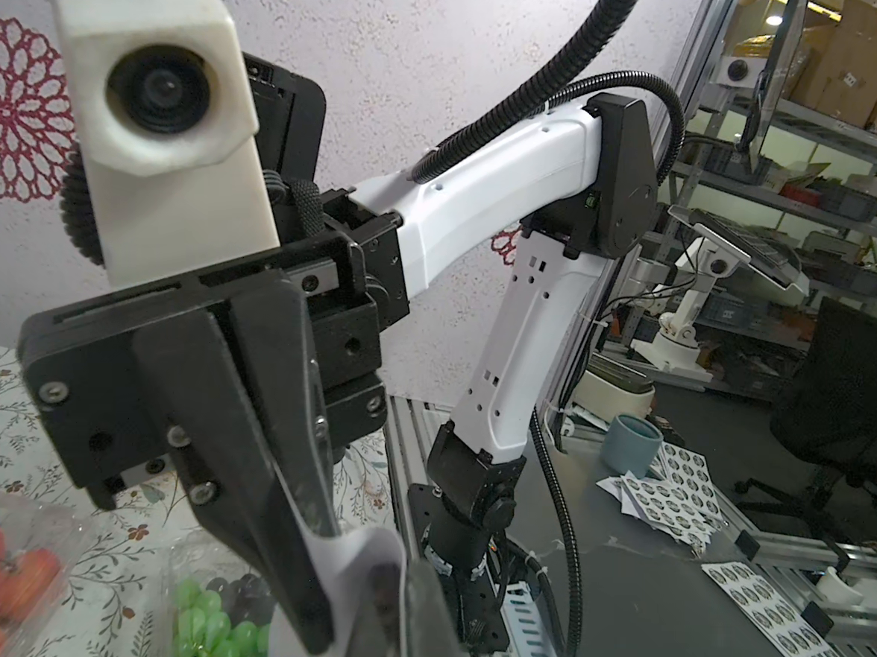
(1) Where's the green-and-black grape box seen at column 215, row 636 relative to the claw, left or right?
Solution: Left
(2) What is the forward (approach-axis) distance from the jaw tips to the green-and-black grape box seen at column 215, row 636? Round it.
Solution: Around 0.15 m
